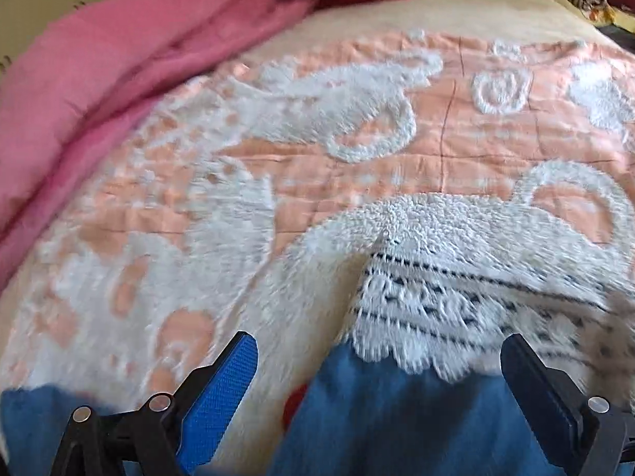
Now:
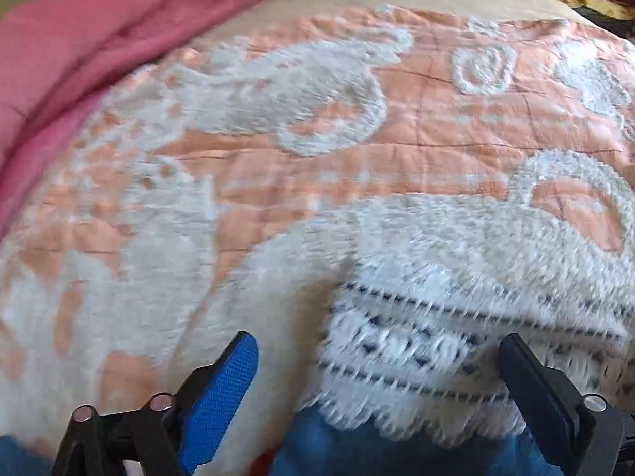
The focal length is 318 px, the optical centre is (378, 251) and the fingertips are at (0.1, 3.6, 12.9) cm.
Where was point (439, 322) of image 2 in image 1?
[446, 282]
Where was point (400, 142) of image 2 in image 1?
[427, 153]
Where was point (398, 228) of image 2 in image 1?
[421, 218]
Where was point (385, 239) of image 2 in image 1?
[410, 226]
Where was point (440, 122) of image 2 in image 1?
[461, 137]
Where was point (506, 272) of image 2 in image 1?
[505, 252]
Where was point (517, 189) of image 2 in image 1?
[520, 192]
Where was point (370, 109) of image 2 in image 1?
[403, 126]
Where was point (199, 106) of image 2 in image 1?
[255, 116]
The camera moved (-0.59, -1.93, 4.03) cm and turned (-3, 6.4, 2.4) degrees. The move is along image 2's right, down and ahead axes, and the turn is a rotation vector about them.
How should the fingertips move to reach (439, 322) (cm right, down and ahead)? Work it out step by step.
In image 1: (446, 282)
Lens distortion: small
Without the rotation = (446, 282) rotated by (3, -6.4, -2.4) degrees = (410, 263)
Parallax in y = 263 - 322 = -59 px
Pixels from centre = 263 - 251 = 12 px
Depth = (focal length * move down - pixels from centre * move ahead) / parallax = (318 * (-1.93) - 12 * 4.03) / (-59) = (-613.74 - 48.36) / (-59) = -662.1 / (-59) = 11.2 cm
Right of the camera = (x - centre x) * depth / focal length = (439 - 378) * 11.2 / 318 = 2.1 cm
Down from the camera = (y - centre y) * depth / focal length = (322 - 251) * 11.2 / 318 = 2.5 cm
Offset = (right, down, depth) - fingertips = (2.1, 2.5, 11.2) - (0.1, 3.6, 12.9) = (2.0, -1.1, -1.7) cm
Between the fingers? maybe
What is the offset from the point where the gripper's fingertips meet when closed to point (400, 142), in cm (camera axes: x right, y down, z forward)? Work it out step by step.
In image 1: (427, 153)
Lens distortion: too large to triangulate
Estimated depth ≈ 18.3 cm
Right of the camera ≈ 1.3 cm
Down from the camera ≈ -6.5 cm
Offset = (right, down, depth) - fingertips = (1.3, -6.5, 18.3) - (0.1, 3.6, 12.9) = (1.2, -10.1, 5.4) cm
Between the fingers? no
